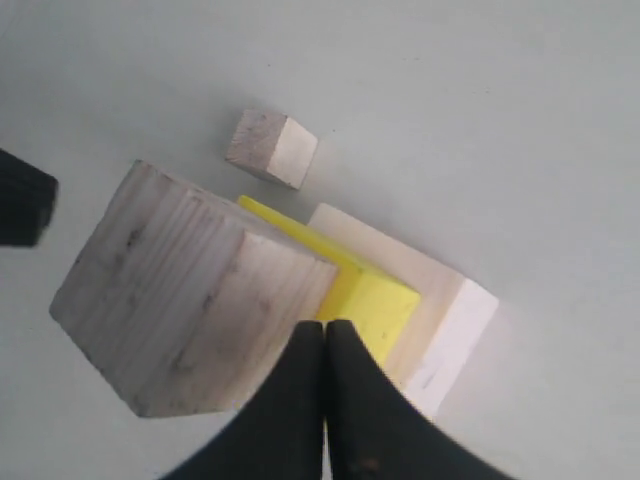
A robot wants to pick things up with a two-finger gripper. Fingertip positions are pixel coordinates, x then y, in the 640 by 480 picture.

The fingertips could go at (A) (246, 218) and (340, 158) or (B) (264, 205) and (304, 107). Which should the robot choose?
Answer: B

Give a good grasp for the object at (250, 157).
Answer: [[238, 185], [329, 128]]

